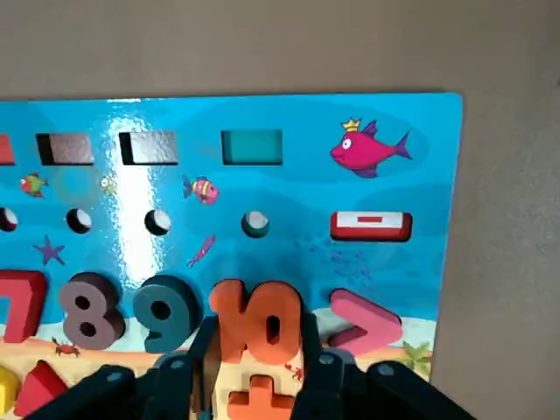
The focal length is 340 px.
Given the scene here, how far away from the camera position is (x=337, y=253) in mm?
145

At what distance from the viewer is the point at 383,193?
0.136 metres

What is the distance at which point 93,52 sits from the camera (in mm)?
138

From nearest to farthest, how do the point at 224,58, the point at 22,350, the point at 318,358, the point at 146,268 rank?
the point at 318,358 → the point at 224,58 → the point at 146,268 → the point at 22,350

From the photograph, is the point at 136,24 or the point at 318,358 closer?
the point at 318,358

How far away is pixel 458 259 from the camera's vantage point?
5.71 inches

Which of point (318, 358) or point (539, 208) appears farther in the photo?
point (539, 208)

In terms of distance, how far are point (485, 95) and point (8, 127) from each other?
7.75 inches

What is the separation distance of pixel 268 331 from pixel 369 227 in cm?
6.5

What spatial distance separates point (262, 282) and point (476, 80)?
118 millimetres

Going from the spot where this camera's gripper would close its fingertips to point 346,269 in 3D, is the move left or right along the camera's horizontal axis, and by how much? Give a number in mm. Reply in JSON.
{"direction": "right", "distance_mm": 37}

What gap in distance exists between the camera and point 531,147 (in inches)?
5.09

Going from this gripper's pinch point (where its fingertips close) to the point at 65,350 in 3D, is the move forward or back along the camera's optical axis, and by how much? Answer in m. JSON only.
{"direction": "forward", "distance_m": 0.025}

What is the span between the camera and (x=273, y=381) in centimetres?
16.9

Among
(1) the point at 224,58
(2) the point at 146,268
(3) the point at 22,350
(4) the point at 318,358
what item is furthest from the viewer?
(3) the point at 22,350

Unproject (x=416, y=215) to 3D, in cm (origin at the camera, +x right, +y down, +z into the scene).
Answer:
(5.5, 0.2, 13.7)

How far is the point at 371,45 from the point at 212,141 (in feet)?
0.234

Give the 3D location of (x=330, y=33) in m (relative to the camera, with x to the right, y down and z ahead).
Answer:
(0.018, -0.067, 0.126)

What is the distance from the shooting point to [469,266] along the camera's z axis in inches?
5.72

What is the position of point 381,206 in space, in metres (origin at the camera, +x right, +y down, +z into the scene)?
(0.041, -0.002, 0.138)

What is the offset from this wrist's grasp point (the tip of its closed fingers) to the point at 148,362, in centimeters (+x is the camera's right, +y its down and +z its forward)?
(-6.1, 2.4, 1.9)

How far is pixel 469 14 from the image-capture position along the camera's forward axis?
120mm

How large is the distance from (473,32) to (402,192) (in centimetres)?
6.2

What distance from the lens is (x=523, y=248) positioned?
141mm

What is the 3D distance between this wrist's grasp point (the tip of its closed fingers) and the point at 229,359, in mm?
21

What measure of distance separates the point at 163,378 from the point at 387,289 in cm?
9.6

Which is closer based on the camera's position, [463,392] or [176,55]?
[176,55]
